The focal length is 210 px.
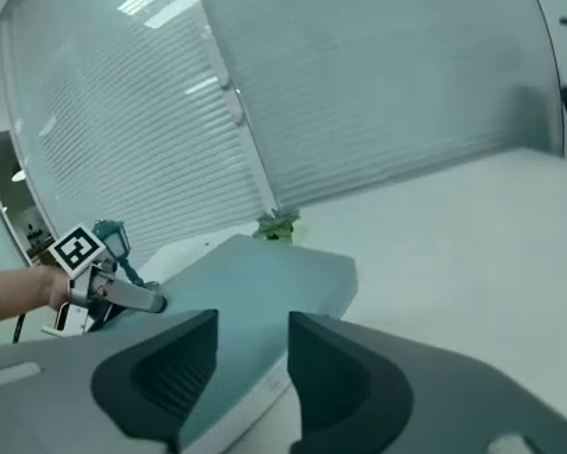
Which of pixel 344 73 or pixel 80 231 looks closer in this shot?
pixel 80 231

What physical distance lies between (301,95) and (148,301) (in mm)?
507

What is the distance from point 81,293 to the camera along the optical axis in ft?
0.62

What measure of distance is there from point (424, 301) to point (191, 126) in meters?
0.60

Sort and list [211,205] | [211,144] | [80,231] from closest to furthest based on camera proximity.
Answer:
[80,231], [211,144], [211,205]

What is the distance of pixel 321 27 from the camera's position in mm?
365

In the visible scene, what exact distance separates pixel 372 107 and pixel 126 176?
739mm

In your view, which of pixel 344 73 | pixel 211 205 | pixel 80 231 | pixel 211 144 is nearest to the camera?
pixel 80 231

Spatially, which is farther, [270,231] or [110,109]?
[110,109]

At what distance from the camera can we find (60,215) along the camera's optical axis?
2.106 feet

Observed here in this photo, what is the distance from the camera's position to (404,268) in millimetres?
280

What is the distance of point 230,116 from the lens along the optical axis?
18.73 inches

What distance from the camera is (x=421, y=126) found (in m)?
0.46

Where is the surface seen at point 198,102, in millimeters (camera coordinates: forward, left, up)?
(457, 211, 319)

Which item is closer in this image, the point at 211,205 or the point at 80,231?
the point at 80,231

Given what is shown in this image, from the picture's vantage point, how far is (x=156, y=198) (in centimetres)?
58.3

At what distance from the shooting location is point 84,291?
191 mm

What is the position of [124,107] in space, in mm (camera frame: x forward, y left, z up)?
(458, 460, 349)

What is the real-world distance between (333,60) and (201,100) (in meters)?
0.34

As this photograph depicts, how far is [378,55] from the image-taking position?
387 mm

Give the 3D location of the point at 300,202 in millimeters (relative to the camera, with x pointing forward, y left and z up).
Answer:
(569, -46, 65)

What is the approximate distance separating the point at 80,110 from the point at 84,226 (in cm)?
59.6

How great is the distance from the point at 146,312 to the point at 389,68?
66.6cm
